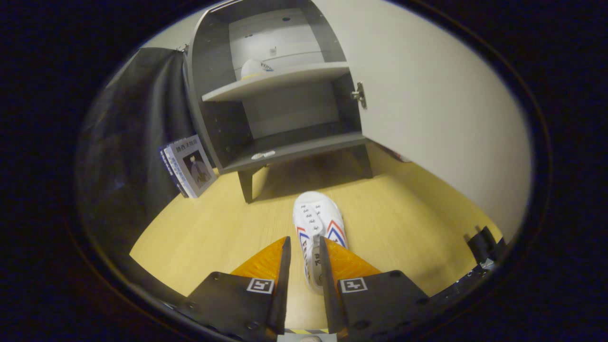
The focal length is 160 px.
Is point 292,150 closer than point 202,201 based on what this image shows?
Yes

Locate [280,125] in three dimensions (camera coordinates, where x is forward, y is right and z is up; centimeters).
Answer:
(55.1, -10.2, 22.5)

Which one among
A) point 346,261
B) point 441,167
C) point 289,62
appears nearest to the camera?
point 346,261

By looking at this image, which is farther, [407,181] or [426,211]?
[407,181]

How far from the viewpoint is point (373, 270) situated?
80mm

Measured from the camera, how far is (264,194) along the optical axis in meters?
0.420

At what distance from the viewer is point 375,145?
57.6 cm

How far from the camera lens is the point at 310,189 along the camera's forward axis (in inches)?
15.58

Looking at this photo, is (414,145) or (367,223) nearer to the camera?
(414,145)

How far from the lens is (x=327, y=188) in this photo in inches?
14.99

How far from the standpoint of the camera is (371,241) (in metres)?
0.218

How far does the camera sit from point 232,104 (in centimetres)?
39.9

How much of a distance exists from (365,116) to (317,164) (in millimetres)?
277

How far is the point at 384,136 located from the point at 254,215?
341mm

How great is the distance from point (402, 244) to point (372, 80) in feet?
1.012

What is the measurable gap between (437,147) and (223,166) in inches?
15.51

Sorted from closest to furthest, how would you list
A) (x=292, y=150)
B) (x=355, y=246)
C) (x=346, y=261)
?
1. (x=346, y=261)
2. (x=355, y=246)
3. (x=292, y=150)

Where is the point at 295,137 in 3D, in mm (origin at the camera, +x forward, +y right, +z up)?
(427, -37, 127)

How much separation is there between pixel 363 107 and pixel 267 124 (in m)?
0.392

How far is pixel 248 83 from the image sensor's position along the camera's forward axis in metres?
0.244

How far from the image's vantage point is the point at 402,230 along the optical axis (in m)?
0.218

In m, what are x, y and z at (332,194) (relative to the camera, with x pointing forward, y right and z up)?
(0.358, 0.056, -0.045)

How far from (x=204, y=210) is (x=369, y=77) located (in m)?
0.577
